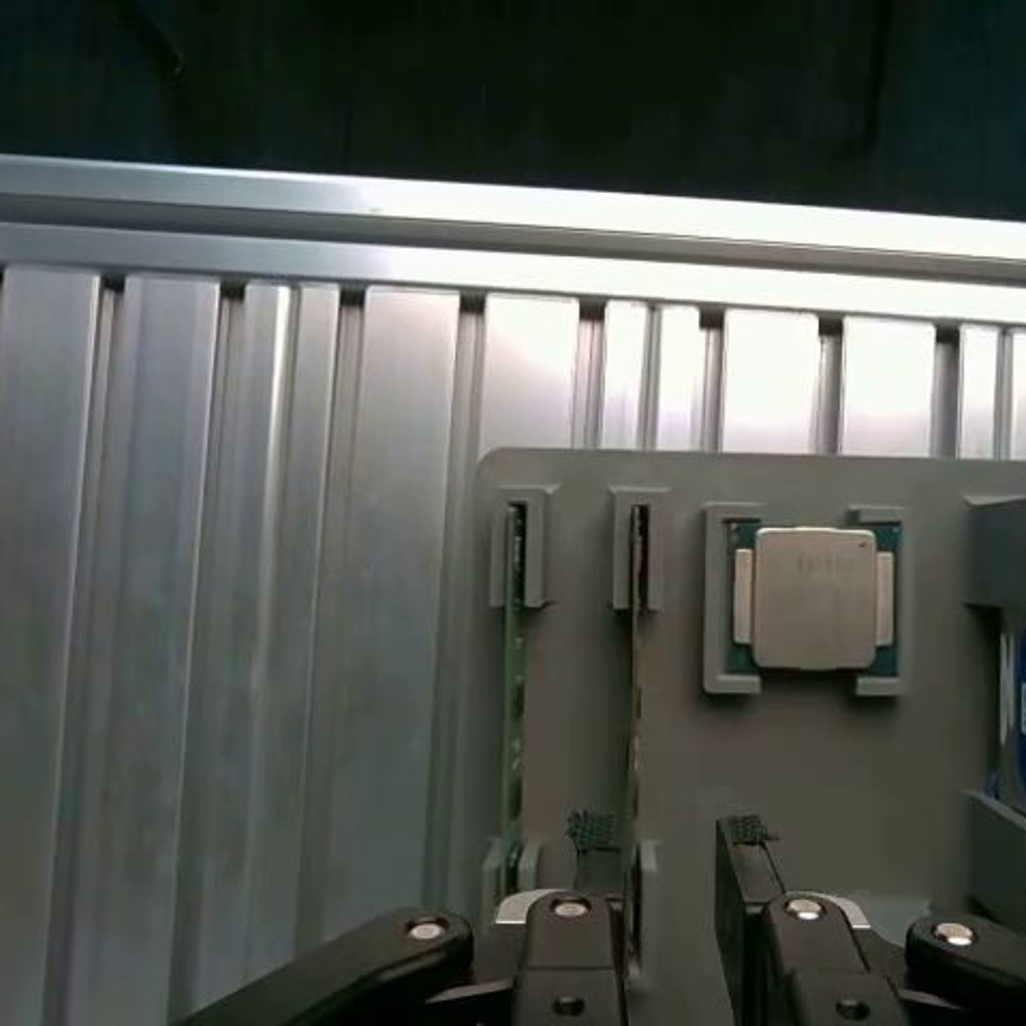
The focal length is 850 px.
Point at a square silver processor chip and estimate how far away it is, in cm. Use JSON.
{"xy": [813, 571], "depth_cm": 25.6}
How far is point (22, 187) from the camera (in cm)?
27.6
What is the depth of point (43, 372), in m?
0.275
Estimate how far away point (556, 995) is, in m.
0.086
